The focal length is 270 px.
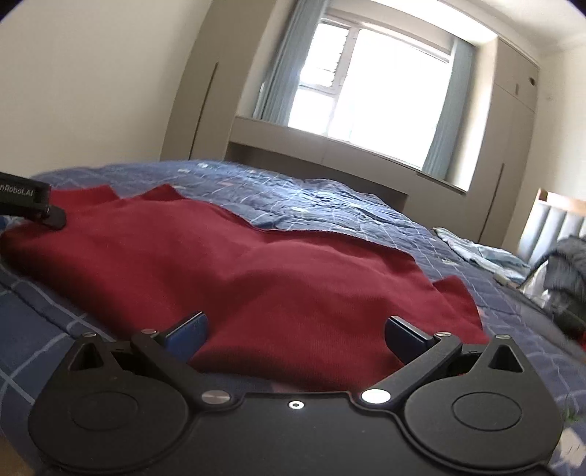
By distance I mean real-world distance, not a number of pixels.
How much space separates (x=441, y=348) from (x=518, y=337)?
267mm

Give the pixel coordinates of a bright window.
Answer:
[369, 99]

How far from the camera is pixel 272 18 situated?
5.088 feet

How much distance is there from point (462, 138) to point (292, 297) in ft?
8.44

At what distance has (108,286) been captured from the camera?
0.14m

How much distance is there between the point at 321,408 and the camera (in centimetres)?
5.3

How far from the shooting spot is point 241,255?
24.2 centimetres

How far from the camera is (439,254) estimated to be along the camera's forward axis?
22.81 inches

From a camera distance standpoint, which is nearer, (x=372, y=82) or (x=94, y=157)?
(x=94, y=157)

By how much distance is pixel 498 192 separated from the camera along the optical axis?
1.75 m

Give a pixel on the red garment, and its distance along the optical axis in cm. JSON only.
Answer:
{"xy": [255, 270], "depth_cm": 19.0}

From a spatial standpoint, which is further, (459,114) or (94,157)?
(459,114)

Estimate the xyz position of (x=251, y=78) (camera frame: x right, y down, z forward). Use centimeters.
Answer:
(-35.0, -131.9, 176.3)

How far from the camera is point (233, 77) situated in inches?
65.79

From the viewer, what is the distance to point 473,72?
179.6 centimetres

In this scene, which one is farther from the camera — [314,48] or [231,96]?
[314,48]

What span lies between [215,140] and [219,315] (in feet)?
6.43

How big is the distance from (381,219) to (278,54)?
6.699 feet

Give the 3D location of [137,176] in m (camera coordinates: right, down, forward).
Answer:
(-0.349, -0.164, 0.507)
